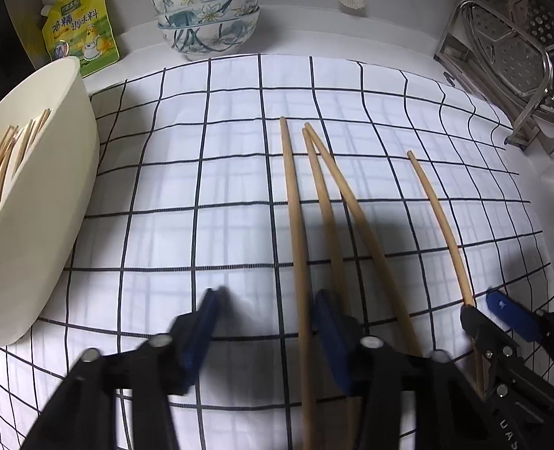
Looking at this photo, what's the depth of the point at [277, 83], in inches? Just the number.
7.7
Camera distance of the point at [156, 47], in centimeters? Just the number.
26.6
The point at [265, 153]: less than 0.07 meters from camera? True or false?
False
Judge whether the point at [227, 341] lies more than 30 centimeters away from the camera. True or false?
False
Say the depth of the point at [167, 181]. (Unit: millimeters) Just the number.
156
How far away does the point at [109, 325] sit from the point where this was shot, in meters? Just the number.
0.112
